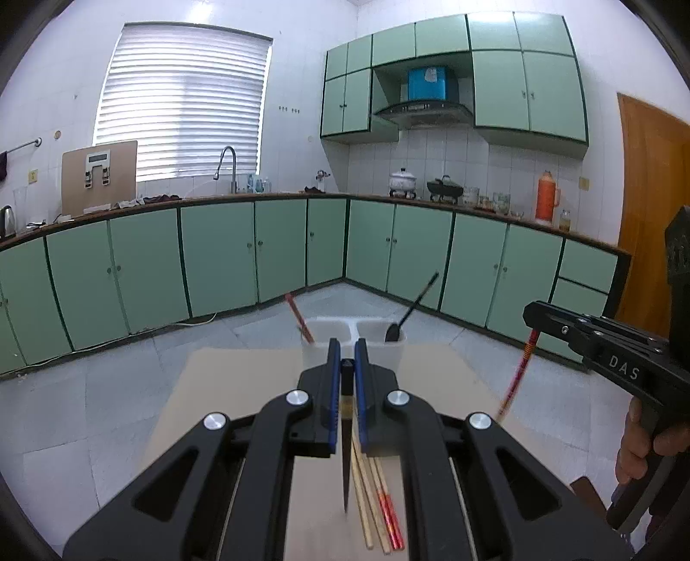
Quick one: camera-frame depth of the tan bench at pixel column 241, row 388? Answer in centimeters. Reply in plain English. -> The camera sees the tan bench at pixel column 241, row 388 at a depth of 39.5 centimeters.
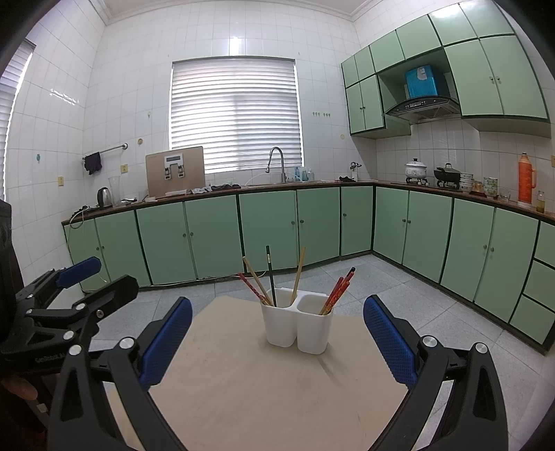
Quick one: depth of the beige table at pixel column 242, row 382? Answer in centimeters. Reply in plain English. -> The camera sees the beige table at pixel column 242, row 382 at a depth of 33.1 centimeters.
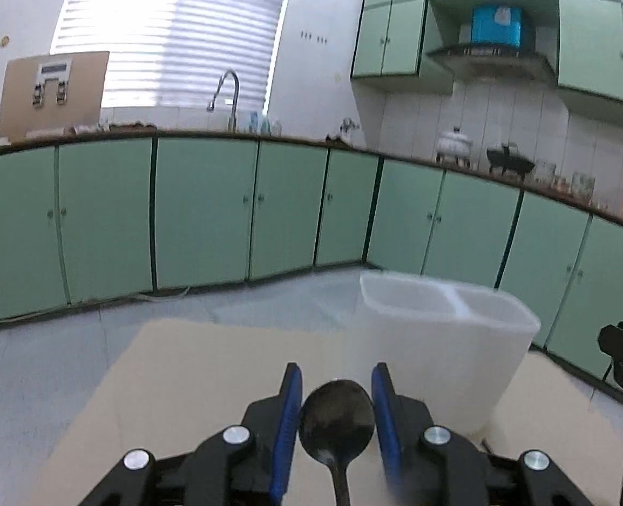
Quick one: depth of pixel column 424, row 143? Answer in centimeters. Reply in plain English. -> The camera sees pixel column 424, row 143 at a depth of 237.4 centimeters.
